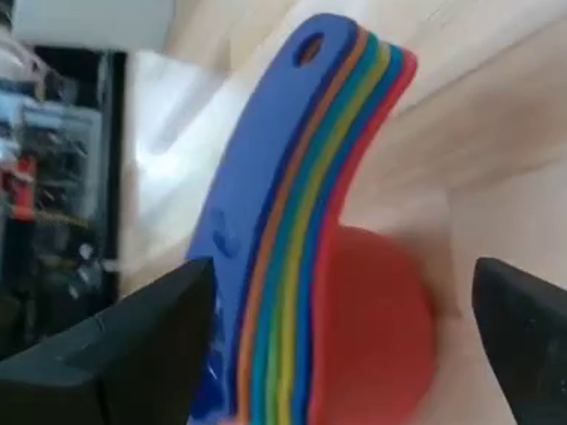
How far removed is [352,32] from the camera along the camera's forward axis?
11.5cm

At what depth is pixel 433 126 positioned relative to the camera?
6.80 inches

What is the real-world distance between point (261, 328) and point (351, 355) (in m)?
0.034

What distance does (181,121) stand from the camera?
50.6 cm

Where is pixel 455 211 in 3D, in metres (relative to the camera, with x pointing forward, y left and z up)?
(0.161, -0.058, 0.001)

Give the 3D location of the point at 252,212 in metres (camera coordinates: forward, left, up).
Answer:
(0.121, 0.007, 0.000)

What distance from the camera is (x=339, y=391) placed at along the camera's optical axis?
136 millimetres

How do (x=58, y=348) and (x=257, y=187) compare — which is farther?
(x=257, y=187)

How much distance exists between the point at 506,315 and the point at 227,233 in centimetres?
7.1

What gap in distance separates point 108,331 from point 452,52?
5.75 inches

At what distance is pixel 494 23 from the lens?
151 mm

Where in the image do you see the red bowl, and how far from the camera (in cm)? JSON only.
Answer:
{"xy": [379, 321], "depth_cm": 14.8}

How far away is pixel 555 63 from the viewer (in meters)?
0.130

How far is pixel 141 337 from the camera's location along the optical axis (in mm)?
71

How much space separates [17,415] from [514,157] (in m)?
0.138

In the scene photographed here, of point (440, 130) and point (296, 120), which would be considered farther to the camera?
point (440, 130)

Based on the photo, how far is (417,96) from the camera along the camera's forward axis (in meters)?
0.182

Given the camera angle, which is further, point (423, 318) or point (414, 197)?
point (414, 197)
